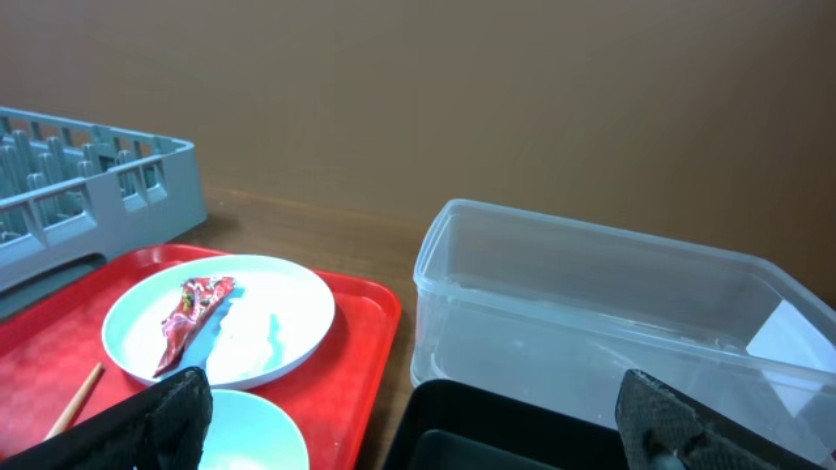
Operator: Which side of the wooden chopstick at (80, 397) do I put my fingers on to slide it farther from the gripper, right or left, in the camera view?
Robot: right
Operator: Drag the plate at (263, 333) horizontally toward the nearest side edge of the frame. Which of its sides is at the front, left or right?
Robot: left
